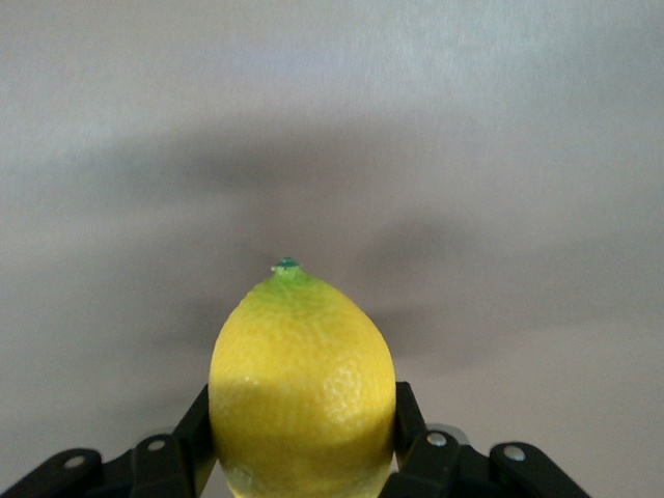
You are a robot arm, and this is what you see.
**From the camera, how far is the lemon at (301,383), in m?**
0.113

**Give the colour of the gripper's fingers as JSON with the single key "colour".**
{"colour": "black"}

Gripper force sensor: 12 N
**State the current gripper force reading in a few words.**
12 N

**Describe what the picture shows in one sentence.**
A yellow lemon with a greenish top is held between two black gripper fingers in front of a plain, shiny grey surface.

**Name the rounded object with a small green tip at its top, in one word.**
Lemon

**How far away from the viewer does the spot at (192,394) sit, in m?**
0.227

